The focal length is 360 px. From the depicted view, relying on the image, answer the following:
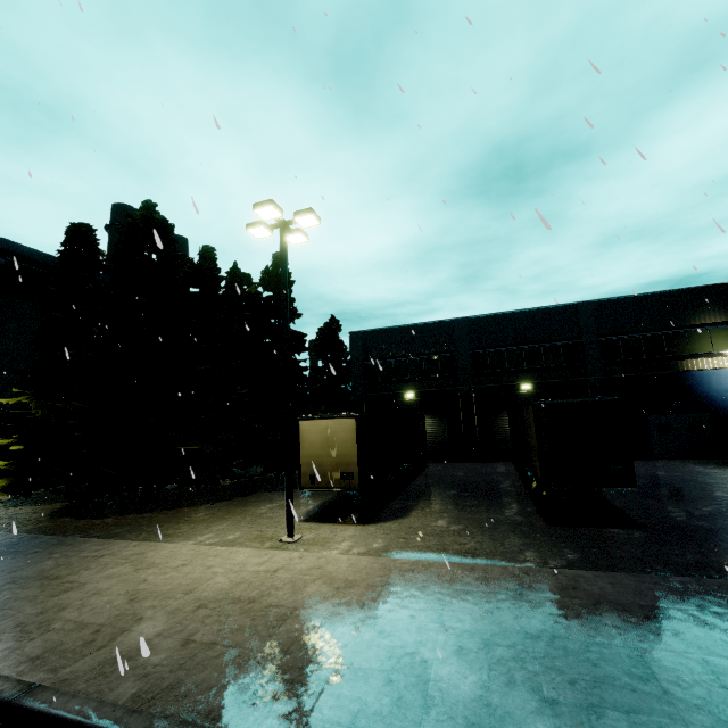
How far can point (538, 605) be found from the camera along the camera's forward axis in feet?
19.9

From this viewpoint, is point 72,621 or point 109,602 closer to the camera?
point 72,621

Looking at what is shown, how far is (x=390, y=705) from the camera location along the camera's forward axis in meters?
4.14

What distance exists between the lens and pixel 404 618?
5910 mm

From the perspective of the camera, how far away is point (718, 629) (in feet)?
17.0

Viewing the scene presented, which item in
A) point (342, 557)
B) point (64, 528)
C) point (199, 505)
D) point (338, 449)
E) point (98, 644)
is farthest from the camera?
point (199, 505)

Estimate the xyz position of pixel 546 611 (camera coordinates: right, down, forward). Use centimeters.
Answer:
(295, 399, 588)

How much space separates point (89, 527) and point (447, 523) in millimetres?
12858

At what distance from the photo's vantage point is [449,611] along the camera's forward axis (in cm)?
604

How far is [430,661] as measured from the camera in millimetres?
4840

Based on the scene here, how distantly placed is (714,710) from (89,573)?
11225mm

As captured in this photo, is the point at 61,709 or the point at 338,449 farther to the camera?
the point at 338,449

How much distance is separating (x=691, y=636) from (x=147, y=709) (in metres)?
7.14

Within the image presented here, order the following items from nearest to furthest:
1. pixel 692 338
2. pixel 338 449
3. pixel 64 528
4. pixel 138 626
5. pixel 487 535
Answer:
pixel 138 626 → pixel 487 535 → pixel 338 449 → pixel 64 528 → pixel 692 338

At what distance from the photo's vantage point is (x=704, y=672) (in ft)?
14.3

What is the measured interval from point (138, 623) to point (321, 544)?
15.7 feet

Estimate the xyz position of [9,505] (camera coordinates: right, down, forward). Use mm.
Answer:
(-17887, 7149, 18375)

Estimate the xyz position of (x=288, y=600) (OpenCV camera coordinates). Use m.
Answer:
(-1.40, 4.36, 6.73)

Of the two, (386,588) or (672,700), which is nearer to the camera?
(672,700)

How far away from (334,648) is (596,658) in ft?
11.4

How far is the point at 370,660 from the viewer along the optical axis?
493 cm

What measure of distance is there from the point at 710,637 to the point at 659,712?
2015 mm

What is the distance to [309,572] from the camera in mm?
7883
